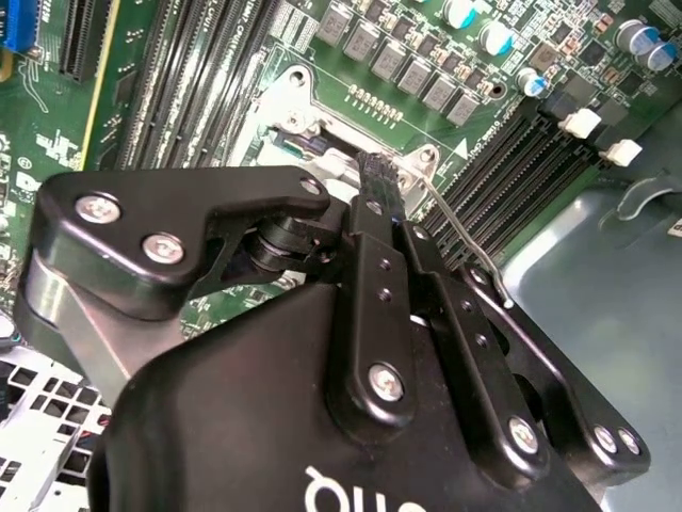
Question: How far is pixel (x=666, y=274) from me, looking through this camera?
Options: 9 inches | 5 inches | 3 inches | 14 inches
Answer: 5 inches

Question: Estimate how far from the lens pixel (x=93, y=347) is.
Options: 3 inches | 5 inches | 2 inches
Answer: 3 inches

Question: What distance separates pixel (x=486, y=40) from pixel (x=668, y=377)?
Options: 5 inches | 9 inches
Answer: 5 inches

Question: Looking at this photo, what's the depth of pixel (x=559, y=225)?
Options: 11 inches | 16 inches | 7 inches
Answer: 7 inches

